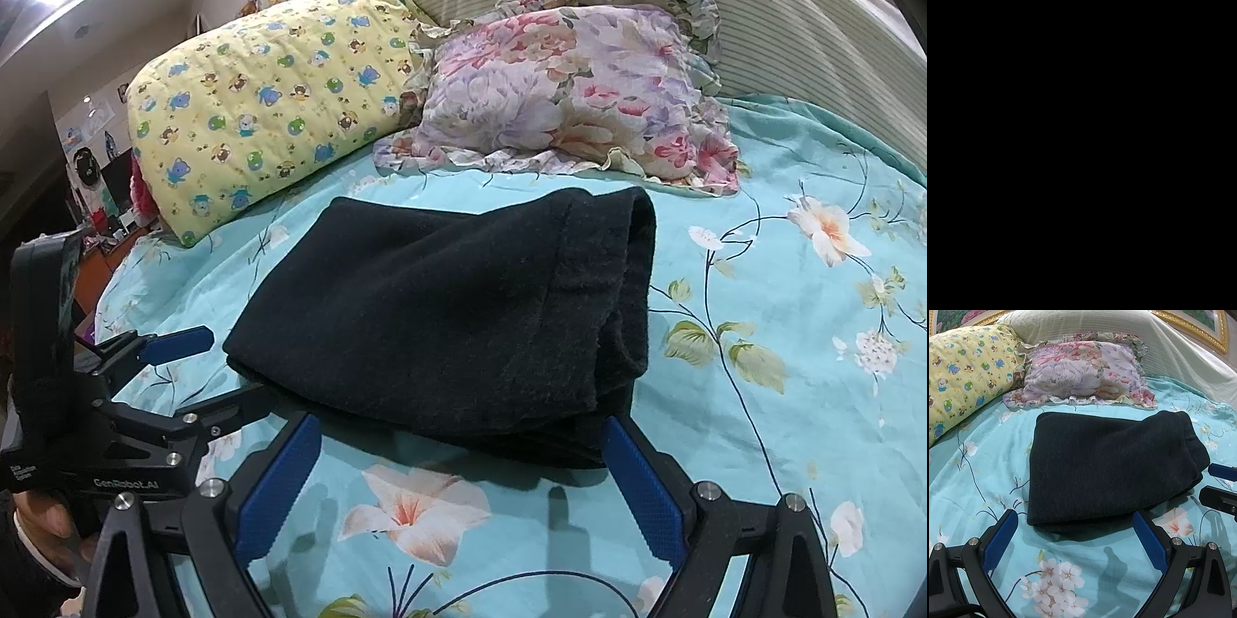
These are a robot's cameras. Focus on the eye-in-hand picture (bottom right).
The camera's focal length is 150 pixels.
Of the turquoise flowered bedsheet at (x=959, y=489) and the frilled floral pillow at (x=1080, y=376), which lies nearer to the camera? The turquoise flowered bedsheet.
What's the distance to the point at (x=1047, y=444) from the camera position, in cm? 16.2 centimetres.
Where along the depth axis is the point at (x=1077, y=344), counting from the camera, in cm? 33.9 centimetres.
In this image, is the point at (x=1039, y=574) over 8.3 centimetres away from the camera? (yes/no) Yes.
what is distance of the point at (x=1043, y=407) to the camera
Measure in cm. 35.0 centimetres.
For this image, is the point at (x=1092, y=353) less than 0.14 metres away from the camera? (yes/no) No.
